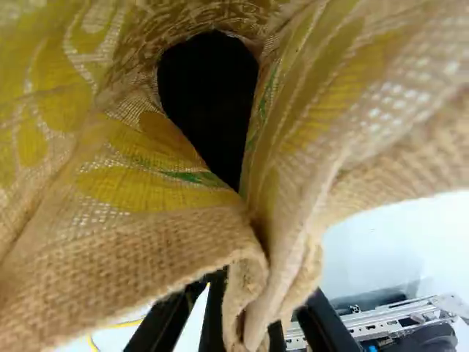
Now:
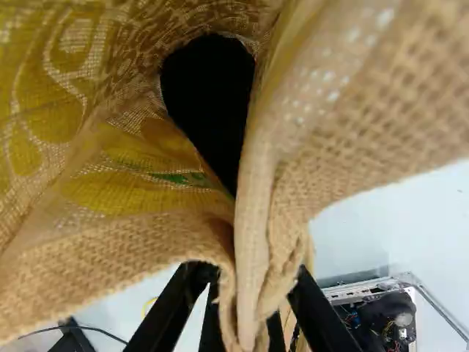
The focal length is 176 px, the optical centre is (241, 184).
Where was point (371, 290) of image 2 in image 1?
[401, 322]
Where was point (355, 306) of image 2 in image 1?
[377, 343]
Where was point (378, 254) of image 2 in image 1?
[410, 268]
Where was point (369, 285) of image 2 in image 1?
[398, 314]
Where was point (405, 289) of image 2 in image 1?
[448, 319]
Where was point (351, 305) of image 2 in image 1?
[371, 342]
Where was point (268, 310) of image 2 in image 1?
moved
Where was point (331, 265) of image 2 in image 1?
[343, 284]
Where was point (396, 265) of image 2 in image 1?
[430, 280]
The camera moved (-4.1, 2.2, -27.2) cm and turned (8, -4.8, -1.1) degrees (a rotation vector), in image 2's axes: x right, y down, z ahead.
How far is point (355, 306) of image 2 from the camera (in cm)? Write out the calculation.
Same point in image 1: (377, 343)
Lens distortion: too large to triangulate
Depth ≈ 59.8 cm
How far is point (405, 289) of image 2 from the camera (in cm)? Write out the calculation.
Same point in image 1: (448, 319)
Lens distortion: too large to triangulate
Depth ≈ 55.9 cm
